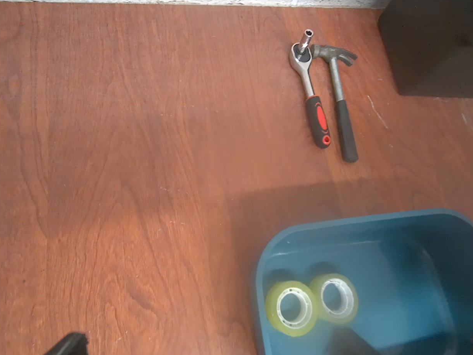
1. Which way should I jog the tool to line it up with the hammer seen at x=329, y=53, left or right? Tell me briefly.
Right for the hammer seen at x=329, y=53.
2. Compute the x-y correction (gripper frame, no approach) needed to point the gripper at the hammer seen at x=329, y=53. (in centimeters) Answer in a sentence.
It's 16.8 cm right and 8.3 cm up.
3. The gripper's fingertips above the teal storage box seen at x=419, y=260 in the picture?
No.
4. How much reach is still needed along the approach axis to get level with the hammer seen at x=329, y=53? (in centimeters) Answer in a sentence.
The hammer seen at x=329, y=53 is 35.2 cm ahead.
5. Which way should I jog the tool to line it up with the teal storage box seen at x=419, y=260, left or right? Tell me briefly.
Hmm, right.
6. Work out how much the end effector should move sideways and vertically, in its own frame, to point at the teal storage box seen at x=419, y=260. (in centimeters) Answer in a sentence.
It's 24.4 cm right and 12.0 cm down.
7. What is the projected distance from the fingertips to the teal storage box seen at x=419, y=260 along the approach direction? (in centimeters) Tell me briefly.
Approx. 17.5 cm.
